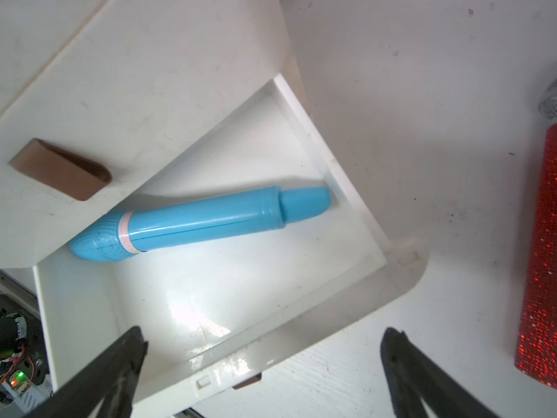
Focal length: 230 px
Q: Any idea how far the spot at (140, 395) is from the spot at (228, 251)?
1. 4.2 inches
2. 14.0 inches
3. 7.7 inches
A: 1. 4.2 inches
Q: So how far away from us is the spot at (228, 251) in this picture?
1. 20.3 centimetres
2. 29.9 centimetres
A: 1. 20.3 centimetres
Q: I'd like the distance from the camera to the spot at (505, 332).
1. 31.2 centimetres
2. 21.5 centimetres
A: 2. 21.5 centimetres
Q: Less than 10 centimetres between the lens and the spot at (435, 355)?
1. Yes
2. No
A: 2. No
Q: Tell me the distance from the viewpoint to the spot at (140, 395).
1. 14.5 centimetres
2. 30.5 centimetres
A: 1. 14.5 centimetres
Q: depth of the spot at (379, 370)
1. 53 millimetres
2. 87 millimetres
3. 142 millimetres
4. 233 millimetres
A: 4. 233 millimetres
